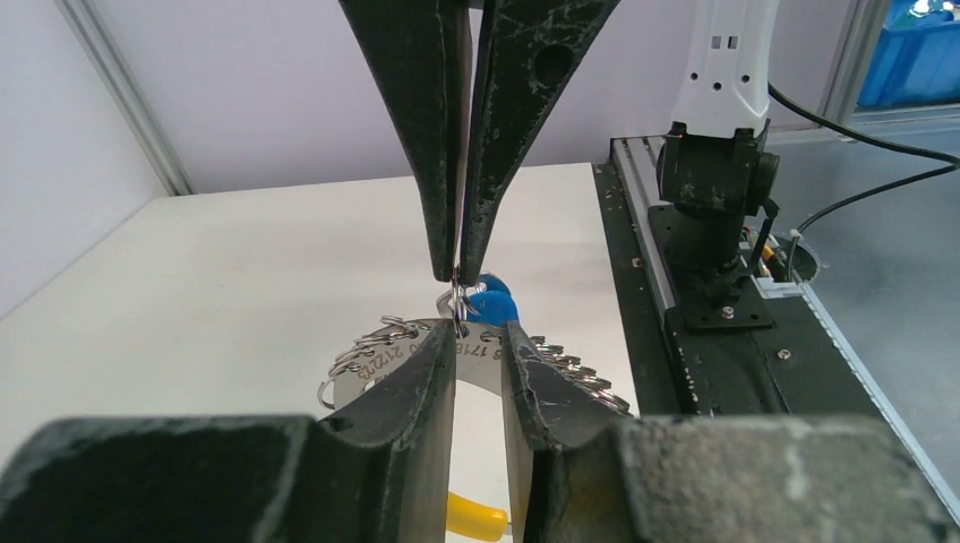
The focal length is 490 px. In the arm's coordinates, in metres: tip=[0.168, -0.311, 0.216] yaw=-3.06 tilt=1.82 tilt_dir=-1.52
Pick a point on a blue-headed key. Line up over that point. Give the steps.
Blue-headed key: pixel (495, 304)
Where the gripper would land: (477, 331)
Error right in the image ≈ 0.006 m
Error up in the image ≈ 0.013 m
Image right, in the arm's axes = (cos(yaw), sin(yaw)) = (cos(-3.06), sin(-3.06)) = (-0.997, -0.082)
Image up, in the arm's axes = (-sin(yaw), cos(yaw)) = (0.082, -0.997)
Move = error right * image right + error up * image up = 0.006 * (-0.997, -0.082) + 0.013 * (0.082, -0.997) = (-0.005, -0.013) m
Target = tip + move = (0.168, -0.311) + (-0.005, -0.013) = (0.163, -0.324) m
Distance to move = sqrt((-0.005)^2 + (-0.013)^2) = 0.014 m
Already lined up (within 0.02 m)? 0.014 < 0.02, so yes
